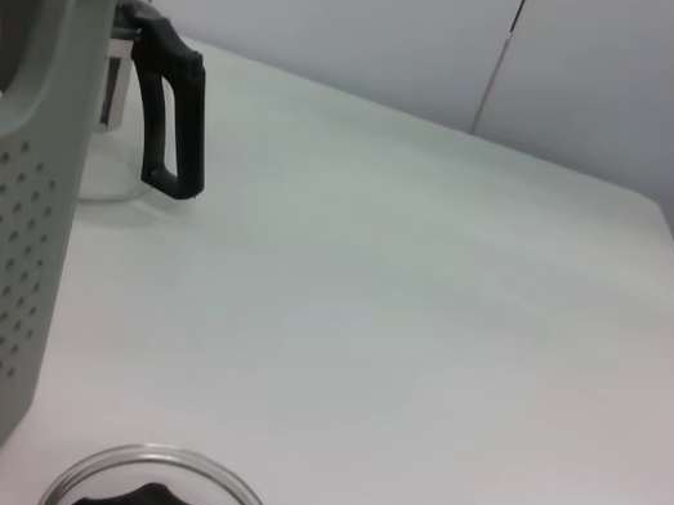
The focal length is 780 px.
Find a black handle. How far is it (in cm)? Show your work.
Location: (161, 56)
Endpoints: (158, 12), (183, 199)
Span in the image = √((183 − 158)² + (199 − 12)²) = 189 px
Physical span ≈ 11.3 cm
Depth = focal length × physical span / span in the image = 780 × 11.3 / 189 = 46.6 cm
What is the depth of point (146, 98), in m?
0.478
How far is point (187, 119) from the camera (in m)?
0.465
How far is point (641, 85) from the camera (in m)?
0.796
